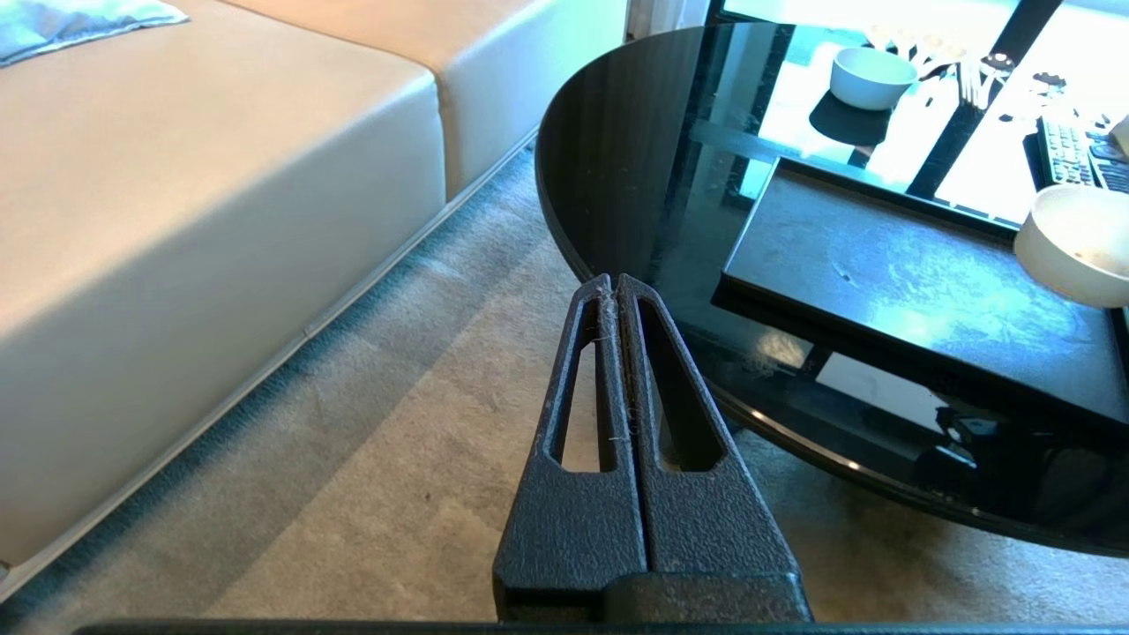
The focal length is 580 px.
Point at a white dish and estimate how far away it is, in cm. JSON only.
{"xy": [871, 73], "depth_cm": 88.0}
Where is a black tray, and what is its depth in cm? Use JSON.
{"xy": [884, 274], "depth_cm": 57.3}
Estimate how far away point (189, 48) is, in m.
0.87
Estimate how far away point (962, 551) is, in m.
0.85
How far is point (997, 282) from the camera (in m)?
0.57
